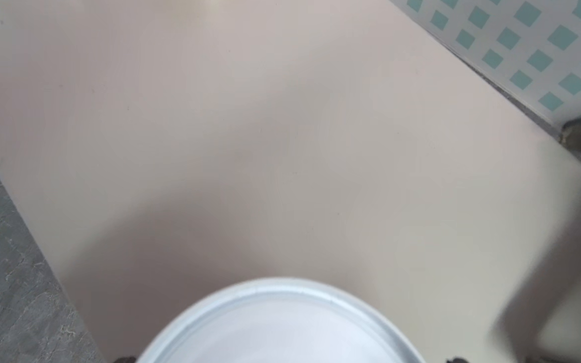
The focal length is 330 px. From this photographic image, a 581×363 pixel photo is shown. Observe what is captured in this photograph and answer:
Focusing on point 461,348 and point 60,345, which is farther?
point 60,345

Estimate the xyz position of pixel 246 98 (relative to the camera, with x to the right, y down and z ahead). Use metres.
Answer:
(-0.022, -0.039, 0.168)

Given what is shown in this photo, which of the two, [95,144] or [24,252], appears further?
[24,252]

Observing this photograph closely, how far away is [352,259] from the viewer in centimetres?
14.1

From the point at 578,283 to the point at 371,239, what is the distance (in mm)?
85

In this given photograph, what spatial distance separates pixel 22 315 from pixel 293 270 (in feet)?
1.70

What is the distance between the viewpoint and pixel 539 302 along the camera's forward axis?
0.13 m

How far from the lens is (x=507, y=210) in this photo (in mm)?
148

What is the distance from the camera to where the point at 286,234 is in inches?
5.68

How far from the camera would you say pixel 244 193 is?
0.495 feet

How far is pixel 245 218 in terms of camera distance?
5.78 inches

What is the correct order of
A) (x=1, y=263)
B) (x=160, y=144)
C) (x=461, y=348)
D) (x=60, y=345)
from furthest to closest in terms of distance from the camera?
(x=1, y=263) → (x=60, y=345) → (x=160, y=144) → (x=461, y=348)

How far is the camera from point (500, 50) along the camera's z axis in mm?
600

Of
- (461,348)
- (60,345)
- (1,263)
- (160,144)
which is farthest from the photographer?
(1,263)

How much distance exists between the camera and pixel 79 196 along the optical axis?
15.0 centimetres

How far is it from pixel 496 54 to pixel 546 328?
0.61 meters

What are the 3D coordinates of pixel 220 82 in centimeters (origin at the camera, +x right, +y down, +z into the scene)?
(-3.6, -4.7, 17.1)

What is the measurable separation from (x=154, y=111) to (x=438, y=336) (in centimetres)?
15.8

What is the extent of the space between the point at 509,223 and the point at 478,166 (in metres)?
0.03

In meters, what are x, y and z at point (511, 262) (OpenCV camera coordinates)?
(0.093, 0.032, 0.140)

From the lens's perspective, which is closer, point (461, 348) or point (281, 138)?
point (461, 348)

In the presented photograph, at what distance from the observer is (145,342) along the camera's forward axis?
0.426ft

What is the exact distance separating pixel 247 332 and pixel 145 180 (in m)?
0.10
